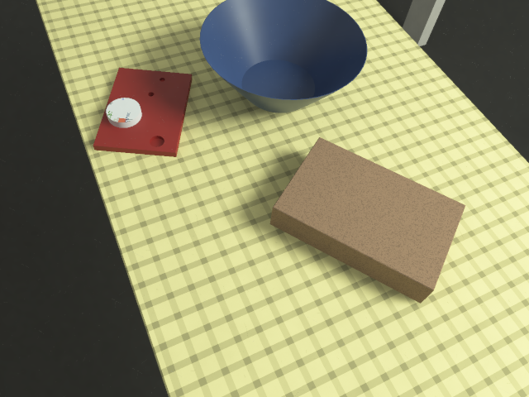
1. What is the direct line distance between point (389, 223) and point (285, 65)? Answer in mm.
350 millimeters
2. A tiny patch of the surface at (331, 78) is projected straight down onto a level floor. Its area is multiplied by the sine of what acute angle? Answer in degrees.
35°
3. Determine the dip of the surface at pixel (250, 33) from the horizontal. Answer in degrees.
55°
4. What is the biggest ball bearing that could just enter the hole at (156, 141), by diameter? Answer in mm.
21 millimeters
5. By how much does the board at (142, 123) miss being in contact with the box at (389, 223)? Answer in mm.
171 millimeters
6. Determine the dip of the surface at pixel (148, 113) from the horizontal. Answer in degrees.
0°
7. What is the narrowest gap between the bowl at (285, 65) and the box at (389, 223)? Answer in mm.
51 millimeters
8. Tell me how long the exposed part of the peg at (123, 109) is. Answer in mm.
12 millimeters
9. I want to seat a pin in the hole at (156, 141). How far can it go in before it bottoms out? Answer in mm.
6 millimeters
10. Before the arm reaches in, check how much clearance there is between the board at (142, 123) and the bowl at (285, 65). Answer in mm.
63 millimeters
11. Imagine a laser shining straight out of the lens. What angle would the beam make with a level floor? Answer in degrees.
57°
